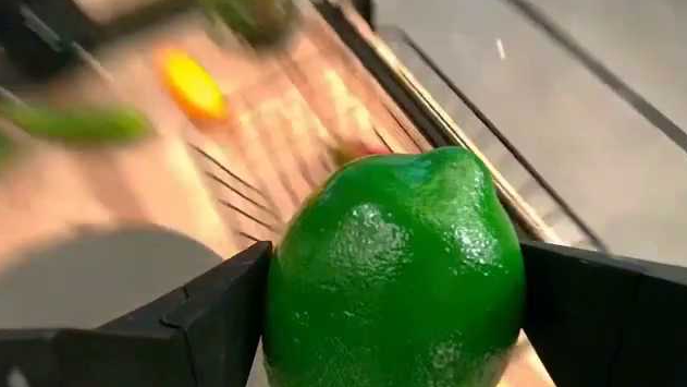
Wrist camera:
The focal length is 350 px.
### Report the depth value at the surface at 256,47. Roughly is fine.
19 inches.

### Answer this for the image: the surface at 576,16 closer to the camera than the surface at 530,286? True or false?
False.

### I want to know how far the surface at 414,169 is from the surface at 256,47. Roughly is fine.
18 inches.

